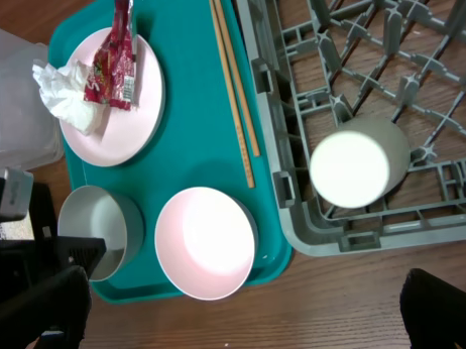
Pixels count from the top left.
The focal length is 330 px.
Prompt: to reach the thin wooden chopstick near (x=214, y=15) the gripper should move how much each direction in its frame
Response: Left by 3.8 centimeters, up by 7.3 centimeters, forward by 35.8 centimeters

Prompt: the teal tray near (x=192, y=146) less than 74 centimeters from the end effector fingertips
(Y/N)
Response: Y

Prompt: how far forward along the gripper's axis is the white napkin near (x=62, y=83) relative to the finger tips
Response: Roughly 36.6 centimeters

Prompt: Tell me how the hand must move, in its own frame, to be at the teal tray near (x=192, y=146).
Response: Left by 6.7 centimeters, down by 7.6 centimeters, forward by 30.8 centimeters

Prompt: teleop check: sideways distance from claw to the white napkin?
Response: Left by 24.5 centimeters

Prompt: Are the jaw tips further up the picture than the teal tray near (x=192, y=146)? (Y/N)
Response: N

